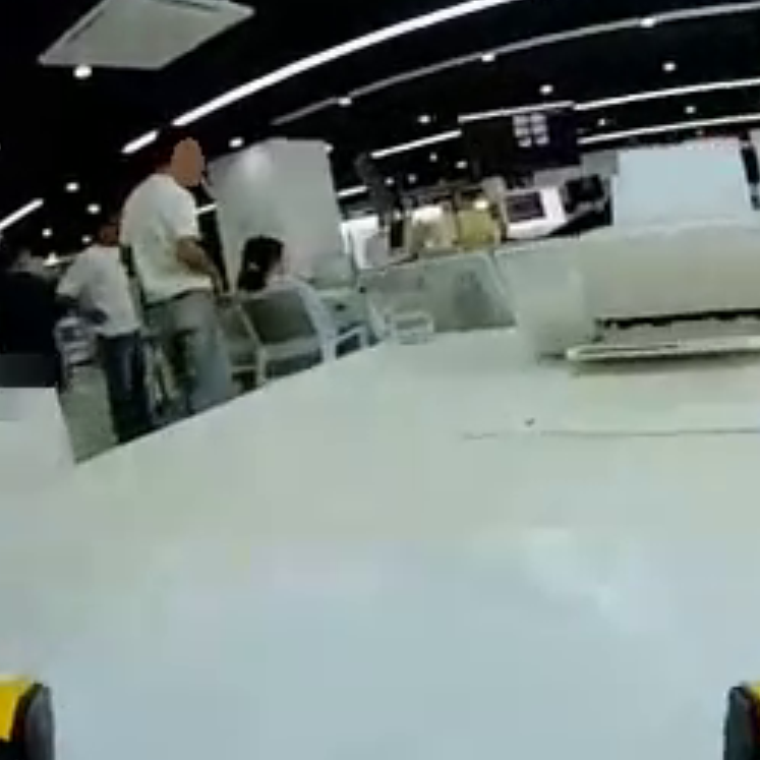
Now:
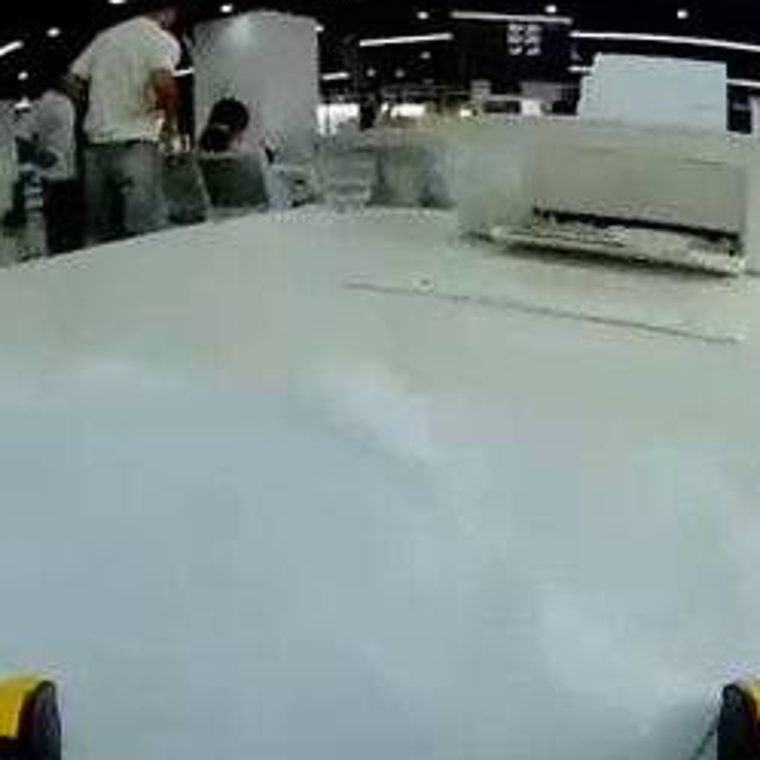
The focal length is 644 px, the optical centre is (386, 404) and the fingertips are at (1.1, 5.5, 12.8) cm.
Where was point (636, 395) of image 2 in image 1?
[742, 504]
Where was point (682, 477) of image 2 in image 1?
out of view
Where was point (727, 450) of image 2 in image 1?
out of view
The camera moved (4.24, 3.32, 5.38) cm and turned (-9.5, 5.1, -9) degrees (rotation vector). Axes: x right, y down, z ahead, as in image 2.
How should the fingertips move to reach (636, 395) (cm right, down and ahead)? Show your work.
Same point in image 1: (742, 504)
Lens distortion: too large to triangulate
Depth ≈ 26.9 cm
Right of the camera ≈ 11.0 cm
Down from the camera ≈ -0.4 cm
Offset = (right, down, depth) - fingertips = (11.0, -0.4, 26.9) - (1.1, 5.5, 12.8) = (9.9, -5.9, 14.1) cm
Between the fingers? no
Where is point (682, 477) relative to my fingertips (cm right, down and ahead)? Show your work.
Same point in image 1: out of view, so can't triangulate
Depth ≈ 19.8 cm
Right of the camera ≈ 9.9 cm
Down from the camera ≈ 2.5 cm
Offset = (right, down, depth) - fingertips = (9.9, 2.5, 19.8) - (1.1, 5.5, 12.8) = (8.8, -3.0, 7.0) cm
Between the fingers? no
